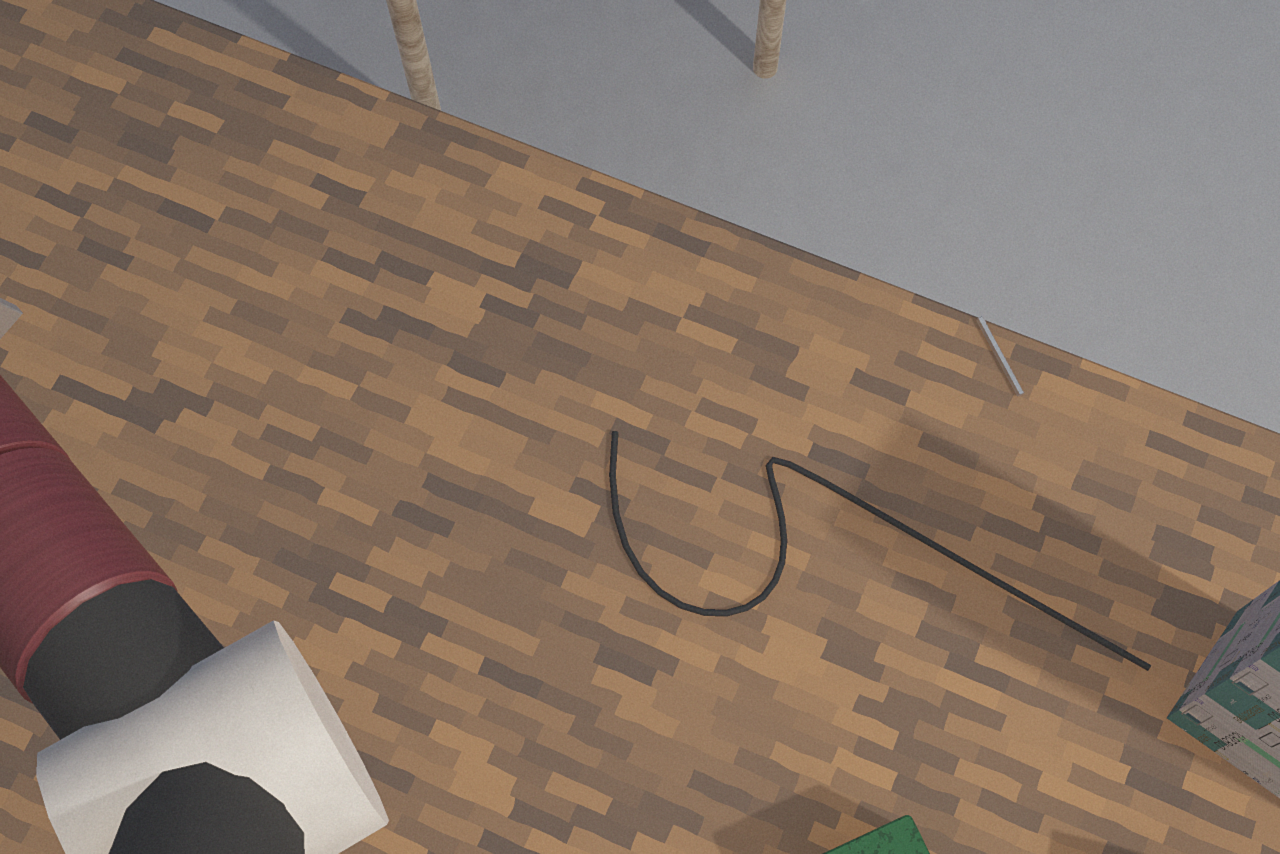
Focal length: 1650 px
How far is it from the surface at <621, 531> over to the surface at <26, 401>, in meters? Format: JSON
Answer:
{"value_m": 0.331}
Is the surface at <674, 33> more distant from the camera than 1 m? Format: JSON
Answer:
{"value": true}
how far is the surface at <941, 21> from the surface at <101, 802> in real life
[meters] Format: JSON
Answer:
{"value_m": 1.576}
0.92 m — is the surface at <979, 2> closer than that to the camera? Format: JSON
Answer:
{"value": false}
Depth estimate for the surface at <621, 531>, please. [meters] Format: JSON
Answer:
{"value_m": 0.862}
Please report the distance between the lens and the surface at <26, 401>. [meters] Format: JSON
Answer:
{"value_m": 0.894}
Tell me the distance from the viewpoint to the surface at <101, 802>. [meters] Format: JSON
Answer:
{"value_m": 0.507}
please estimate depth for the surface at <941, 21>
[meters] Format: JSON
Answer:
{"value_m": 1.882}
